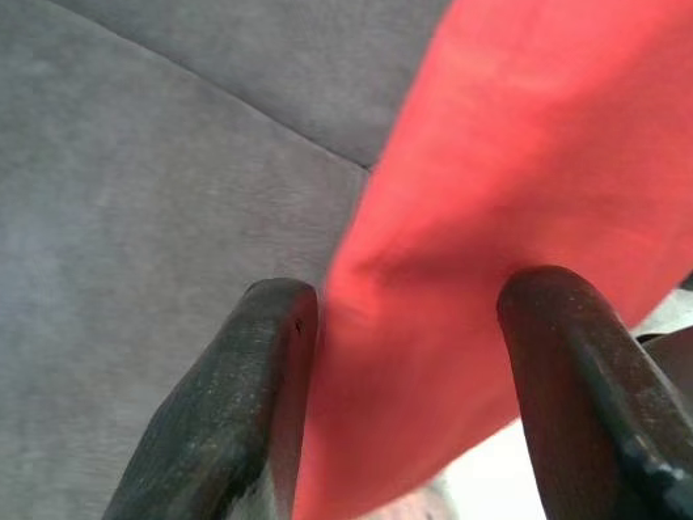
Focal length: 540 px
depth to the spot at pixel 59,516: 0.311 m
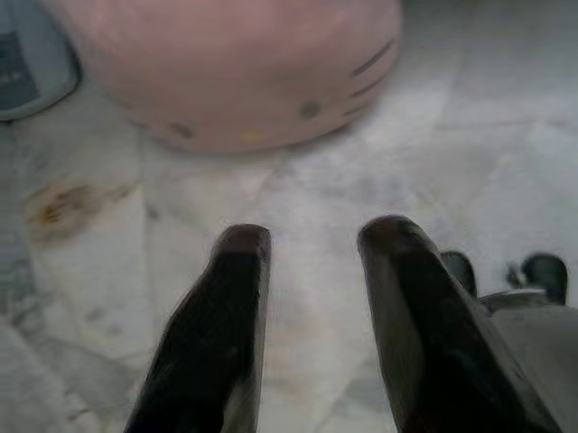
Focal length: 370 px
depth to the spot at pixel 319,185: 0.638 m
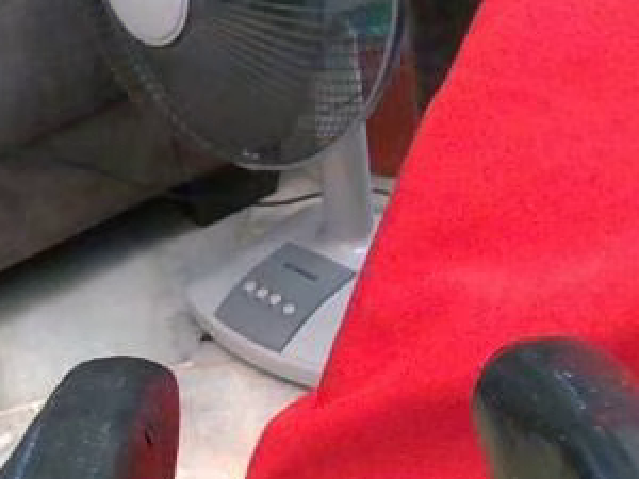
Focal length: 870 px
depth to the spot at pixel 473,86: 0.368 m
